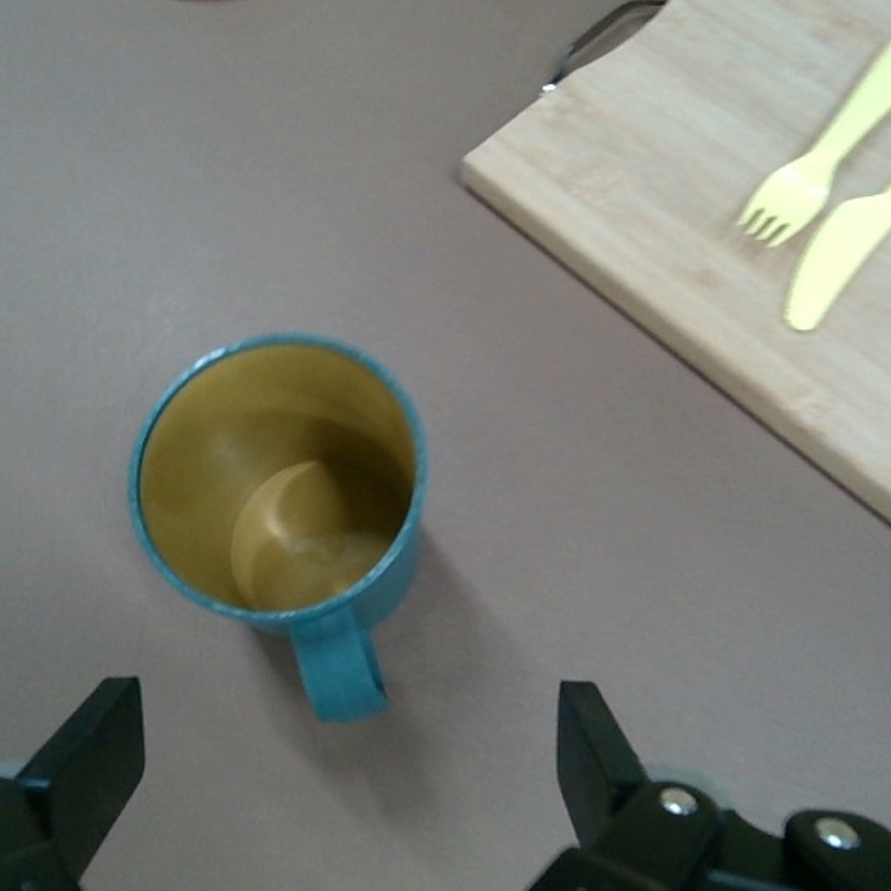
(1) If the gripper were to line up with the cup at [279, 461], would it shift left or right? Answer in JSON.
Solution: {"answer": "left"}
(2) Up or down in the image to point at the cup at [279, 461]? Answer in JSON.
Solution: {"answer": "up"}
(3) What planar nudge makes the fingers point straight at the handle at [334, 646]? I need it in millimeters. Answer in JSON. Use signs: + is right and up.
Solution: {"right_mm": -6, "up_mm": 6}
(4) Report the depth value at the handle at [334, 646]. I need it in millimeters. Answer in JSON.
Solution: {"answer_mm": 195}
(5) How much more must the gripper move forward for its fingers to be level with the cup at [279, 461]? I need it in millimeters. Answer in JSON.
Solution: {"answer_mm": 131}
